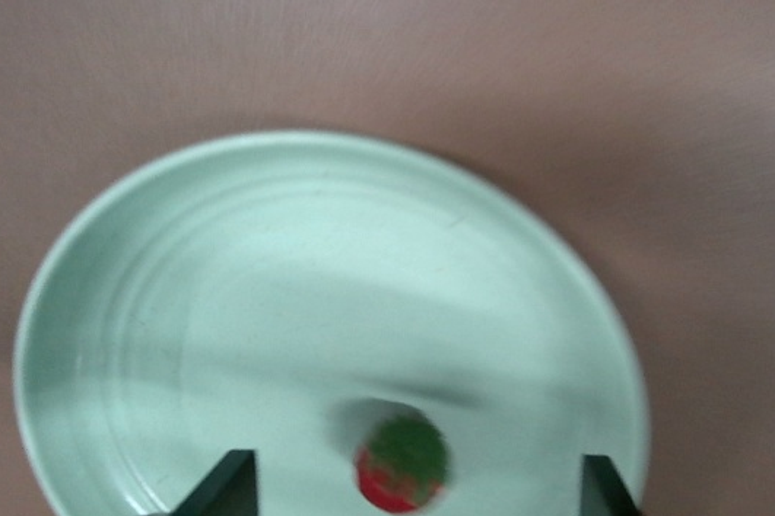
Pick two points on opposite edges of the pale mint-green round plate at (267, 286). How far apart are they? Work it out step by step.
True span ≈ 19.0 cm
Opposite edges: (15, 374), (638, 374)
Span in pixels = 638 − 15 = 623 px
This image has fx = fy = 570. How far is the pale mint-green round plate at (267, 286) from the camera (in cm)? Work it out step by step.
Distance from the camera = focal length × true span / span in pixels = 570 × 19.0 / 623 = 17.4 cm
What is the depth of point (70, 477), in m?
0.192
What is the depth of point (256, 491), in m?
0.152
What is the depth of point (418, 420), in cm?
19.5
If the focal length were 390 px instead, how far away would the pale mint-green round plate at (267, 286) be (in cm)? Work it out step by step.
Distance from the camera = focal length × true span / span in pixels = 390 × 19.0 / 623 = 11.9 cm
